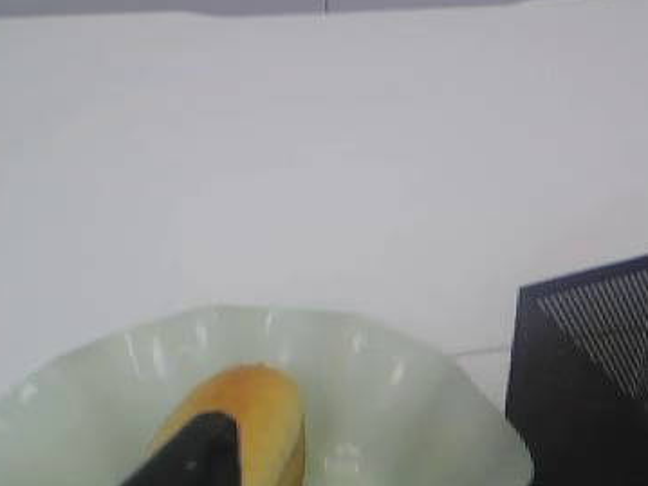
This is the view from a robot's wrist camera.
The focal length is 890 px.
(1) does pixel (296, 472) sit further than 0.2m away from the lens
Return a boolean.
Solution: true
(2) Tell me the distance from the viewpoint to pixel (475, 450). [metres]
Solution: 0.350m
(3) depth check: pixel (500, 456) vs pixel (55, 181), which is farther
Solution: pixel (55, 181)
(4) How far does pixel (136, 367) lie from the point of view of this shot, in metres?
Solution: 0.400m
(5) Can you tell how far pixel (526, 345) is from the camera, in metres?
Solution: 0.337m
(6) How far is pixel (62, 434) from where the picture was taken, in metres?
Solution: 0.375m
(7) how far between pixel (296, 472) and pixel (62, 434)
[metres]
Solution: 0.099m
